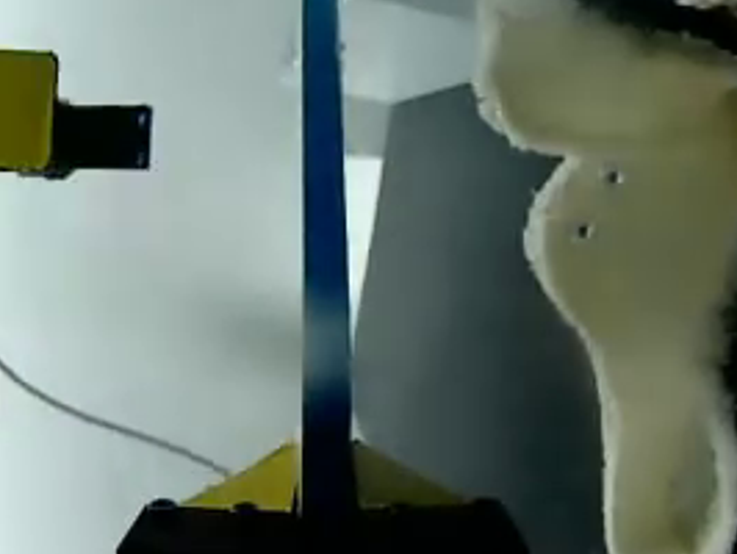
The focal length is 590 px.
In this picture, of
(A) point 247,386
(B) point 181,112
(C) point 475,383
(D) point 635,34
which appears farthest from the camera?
(A) point 247,386

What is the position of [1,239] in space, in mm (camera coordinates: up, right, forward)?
(87, -961, 1324)

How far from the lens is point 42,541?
1463 mm

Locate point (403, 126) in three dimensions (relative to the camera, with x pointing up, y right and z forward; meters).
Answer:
(0.167, 0.039, 0.635)

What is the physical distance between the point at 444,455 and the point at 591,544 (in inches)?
7.63

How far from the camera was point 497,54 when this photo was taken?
0.474 ft

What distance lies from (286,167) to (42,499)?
1.21 meters

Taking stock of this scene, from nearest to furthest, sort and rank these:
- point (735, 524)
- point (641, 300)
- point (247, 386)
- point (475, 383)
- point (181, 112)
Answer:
point (735, 524)
point (641, 300)
point (475, 383)
point (181, 112)
point (247, 386)

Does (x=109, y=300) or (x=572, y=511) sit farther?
(x=109, y=300)

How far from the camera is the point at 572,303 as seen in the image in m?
0.17

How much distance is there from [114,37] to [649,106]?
57.85 inches

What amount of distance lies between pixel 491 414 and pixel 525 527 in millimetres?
86

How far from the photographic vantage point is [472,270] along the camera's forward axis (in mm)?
442

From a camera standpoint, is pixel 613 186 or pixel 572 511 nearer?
pixel 613 186

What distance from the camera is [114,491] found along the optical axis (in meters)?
1.50

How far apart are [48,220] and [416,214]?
1.17 m

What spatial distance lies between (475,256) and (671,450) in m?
0.28

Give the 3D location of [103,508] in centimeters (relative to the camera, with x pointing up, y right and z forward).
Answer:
(-69.3, -76.2, 150.4)

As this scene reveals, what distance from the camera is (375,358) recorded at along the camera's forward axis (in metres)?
0.65

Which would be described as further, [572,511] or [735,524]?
[572,511]

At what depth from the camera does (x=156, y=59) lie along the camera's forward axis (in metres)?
1.33

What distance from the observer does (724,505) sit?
12.7 cm

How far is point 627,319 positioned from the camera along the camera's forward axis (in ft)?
0.54
